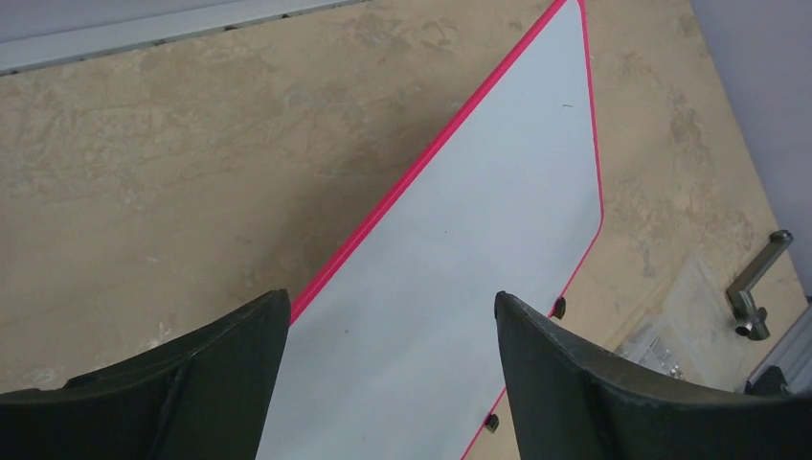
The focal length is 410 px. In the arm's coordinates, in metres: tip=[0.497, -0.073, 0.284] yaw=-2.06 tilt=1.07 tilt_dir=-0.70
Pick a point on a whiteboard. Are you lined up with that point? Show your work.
Whiteboard: pixel (483, 225)
Where the gripper would land, going straight down: (340, 304)
Error right in the picture ≈ 0.112 m
Error up in the picture ≈ 0.061 m
Picture right, in the arm's axes = (cos(yaw), sin(yaw)) = (cos(-2.06), sin(-2.06)) = (-0.470, -0.883)
Picture up, in the arm's axes = (-sin(yaw), cos(yaw)) = (0.883, -0.470)
Move = error right × picture right + error up × picture up = 0.112 × (-0.470, -0.883) + 0.061 × (0.883, -0.470) = (0.001, -0.128) m
Goal = tip + move = (0.497, -0.073) + (0.001, -0.128) = (0.498, -0.201) m
Length of the move = √(0.001² + (-0.128)²) = 0.128 m
Lined up (within 0.02 m)? 0.128 ≥ 0.02, so no
